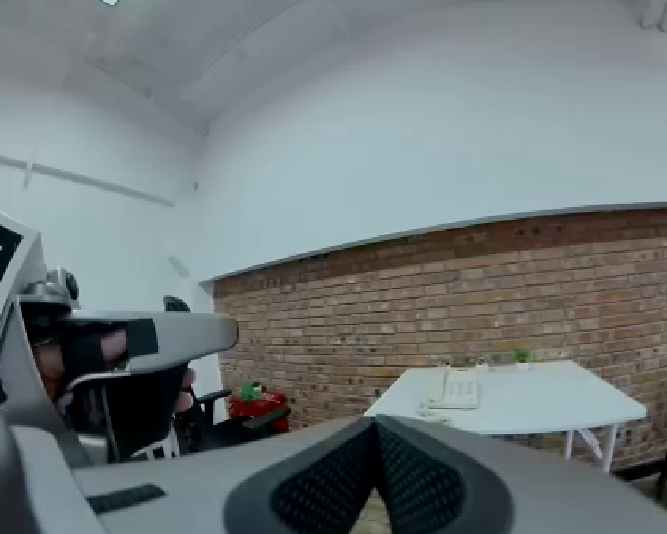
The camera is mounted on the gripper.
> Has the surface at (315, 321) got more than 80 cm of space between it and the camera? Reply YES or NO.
YES
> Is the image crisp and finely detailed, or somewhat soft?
The image is somewhat soft, with limited fine detail.
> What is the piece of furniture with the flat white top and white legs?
It is a table.
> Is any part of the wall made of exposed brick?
Yes, the lower part is.
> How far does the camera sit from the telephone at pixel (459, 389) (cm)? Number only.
60.5
